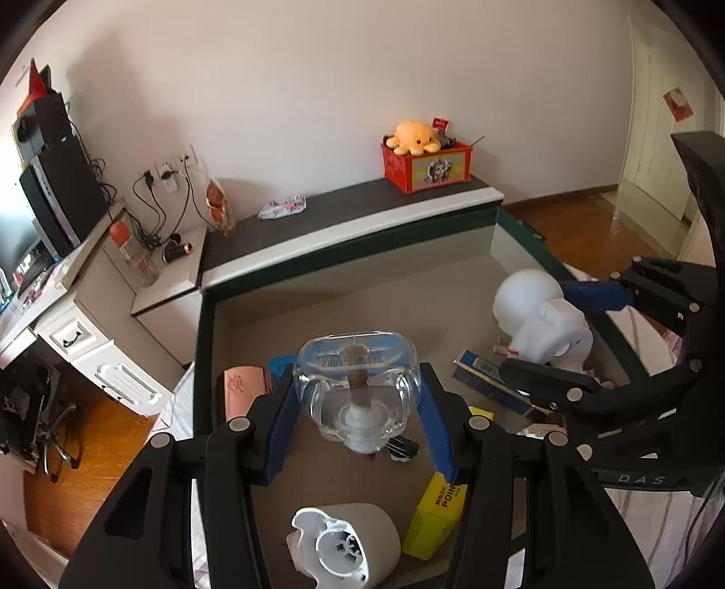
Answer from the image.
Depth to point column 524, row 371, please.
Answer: 11.0 cm.
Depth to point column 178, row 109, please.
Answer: 67.4 cm.
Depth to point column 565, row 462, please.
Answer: 5.0 cm.
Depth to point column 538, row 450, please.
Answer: 6.2 cm.
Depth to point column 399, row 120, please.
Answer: 99.4 cm.
